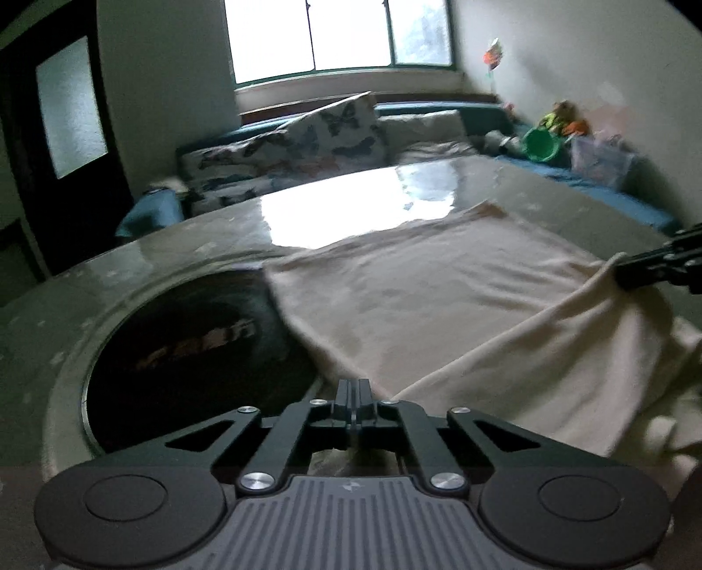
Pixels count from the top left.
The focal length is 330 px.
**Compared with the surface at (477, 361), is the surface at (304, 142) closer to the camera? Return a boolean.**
False

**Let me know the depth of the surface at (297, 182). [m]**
Approximately 1.58 metres.

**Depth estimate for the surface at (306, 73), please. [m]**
Approximately 2.17 metres.

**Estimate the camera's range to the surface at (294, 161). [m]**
Approximately 1.62 metres.

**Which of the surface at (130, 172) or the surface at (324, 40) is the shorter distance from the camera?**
The surface at (130, 172).

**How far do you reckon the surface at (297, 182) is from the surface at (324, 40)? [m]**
Approximately 1.64 metres.

